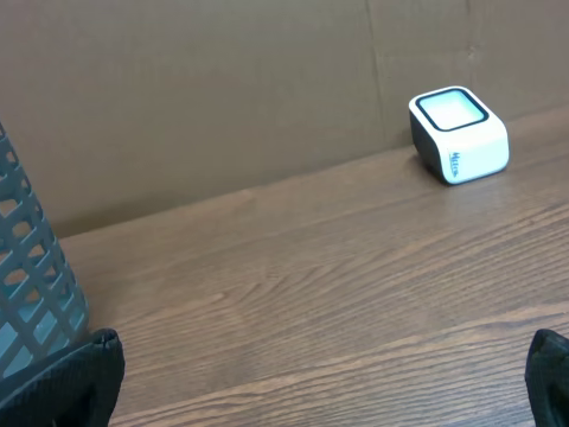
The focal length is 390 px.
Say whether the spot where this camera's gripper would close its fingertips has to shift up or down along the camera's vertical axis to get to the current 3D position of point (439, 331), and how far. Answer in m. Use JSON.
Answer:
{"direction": "down", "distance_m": 0.058}

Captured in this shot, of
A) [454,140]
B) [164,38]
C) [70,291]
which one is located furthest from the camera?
[164,38]

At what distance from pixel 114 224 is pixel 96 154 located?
0.383 ft

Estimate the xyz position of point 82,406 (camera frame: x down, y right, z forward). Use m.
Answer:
(0.041, -0.043, 0.086)

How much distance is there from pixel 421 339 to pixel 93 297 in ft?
1.256

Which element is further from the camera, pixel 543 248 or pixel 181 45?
pixel 181 45

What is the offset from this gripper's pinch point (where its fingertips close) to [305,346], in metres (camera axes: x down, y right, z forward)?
(0.076, 0.010, 0.222)

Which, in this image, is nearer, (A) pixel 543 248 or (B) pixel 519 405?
(B) pixel 519 405

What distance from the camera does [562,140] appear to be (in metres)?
0.492

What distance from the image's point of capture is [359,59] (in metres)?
0.560

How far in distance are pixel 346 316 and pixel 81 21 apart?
1.698 ft

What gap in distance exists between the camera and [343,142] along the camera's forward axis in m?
0.617

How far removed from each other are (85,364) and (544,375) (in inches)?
3.80

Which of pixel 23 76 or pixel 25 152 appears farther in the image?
pixel 25 152

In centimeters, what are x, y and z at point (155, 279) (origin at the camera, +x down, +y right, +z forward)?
(7.8, -15.2, 47.3)

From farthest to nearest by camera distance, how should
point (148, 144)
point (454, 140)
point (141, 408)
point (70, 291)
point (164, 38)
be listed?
1. point (148, 144)
2. point (164, 38)
3. point (454, 140)
4. point (70, 291)
5. point (141, 408)

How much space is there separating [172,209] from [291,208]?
8.65 inches

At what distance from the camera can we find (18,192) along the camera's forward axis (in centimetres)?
29.9

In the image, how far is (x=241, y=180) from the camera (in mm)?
644

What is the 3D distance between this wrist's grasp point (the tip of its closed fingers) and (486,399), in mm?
205

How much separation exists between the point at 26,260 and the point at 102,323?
0.155 m

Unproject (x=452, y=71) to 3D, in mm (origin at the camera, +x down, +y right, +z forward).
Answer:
(-218, 258, 569)

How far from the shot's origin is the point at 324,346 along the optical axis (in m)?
0.311

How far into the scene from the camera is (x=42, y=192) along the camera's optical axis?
64.9 cm

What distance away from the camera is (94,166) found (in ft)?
2.069

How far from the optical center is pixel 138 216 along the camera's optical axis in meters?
0.671

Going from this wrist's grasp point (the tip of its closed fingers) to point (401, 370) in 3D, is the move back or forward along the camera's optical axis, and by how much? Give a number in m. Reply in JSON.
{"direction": "forward", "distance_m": 0.177}
